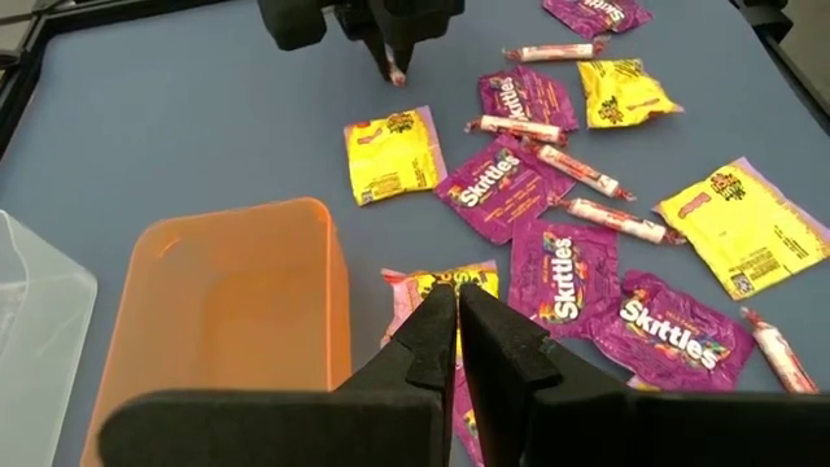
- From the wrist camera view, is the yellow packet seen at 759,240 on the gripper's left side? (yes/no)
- No.
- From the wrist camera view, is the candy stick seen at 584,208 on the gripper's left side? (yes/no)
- No.
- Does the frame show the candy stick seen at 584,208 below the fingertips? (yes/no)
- No.
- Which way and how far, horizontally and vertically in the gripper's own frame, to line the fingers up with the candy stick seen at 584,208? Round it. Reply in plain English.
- In the gripper's frame, pointing the fingers straight at the candy stick seen at 584,208 calls for a shift of 11 cm right and 3 cm down.
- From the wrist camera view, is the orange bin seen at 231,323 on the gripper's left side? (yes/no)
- Yes.
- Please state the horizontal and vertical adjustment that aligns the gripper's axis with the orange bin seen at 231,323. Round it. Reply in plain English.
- In the gripper's own frame, pointing the fingers straight at the orange bin seen at 231,323 calls for a shift of 14 cm left and 10 cm down.
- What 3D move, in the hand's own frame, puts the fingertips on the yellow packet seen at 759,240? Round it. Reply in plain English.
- The TCP reaches the yellow packet seen at 759,240 after a tool-frame translation of 21 cm right, 4 cm down and 16 cm forward.
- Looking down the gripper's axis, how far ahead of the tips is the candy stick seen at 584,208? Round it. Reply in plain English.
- In the pointing direction, the distance still to close between the jaws and the candy stick seen at 584,208 is 19 cm.
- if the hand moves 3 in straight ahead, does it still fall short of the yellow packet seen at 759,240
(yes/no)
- Yes.
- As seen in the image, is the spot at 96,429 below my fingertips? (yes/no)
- Yes.
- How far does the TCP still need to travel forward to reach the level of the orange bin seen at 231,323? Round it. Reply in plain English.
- Along the tool axis, the orange bin seen at 231,323 sits beyond the tool tip by 16 cm.
